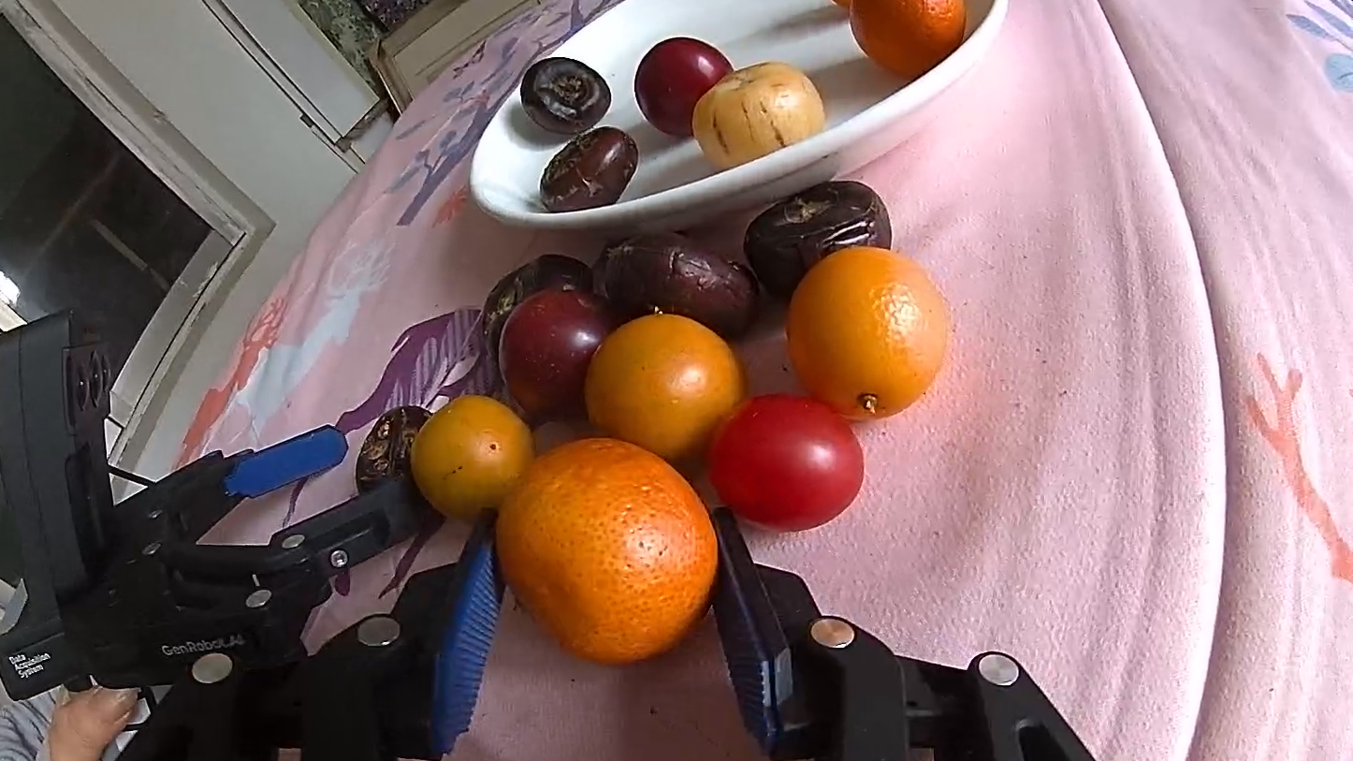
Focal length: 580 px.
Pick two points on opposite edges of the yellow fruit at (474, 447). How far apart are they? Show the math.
Actual span ≈ 3.5 cm
Edge pixels: (432, 504), (505, 406)
Span in the image = sqrt((505 - 432)^2 + (504 - 406)^2) = 122 px
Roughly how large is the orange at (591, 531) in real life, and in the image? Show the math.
Actual span ≈ 4.3 cm
Edge pixels: (528, 471), (692, 627)
Span in the image = sqrt((692 - 528)^2 + (627 - 471)^2) = 226 px
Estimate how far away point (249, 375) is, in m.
0.384
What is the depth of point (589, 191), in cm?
20.4
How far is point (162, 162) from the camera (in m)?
1.022
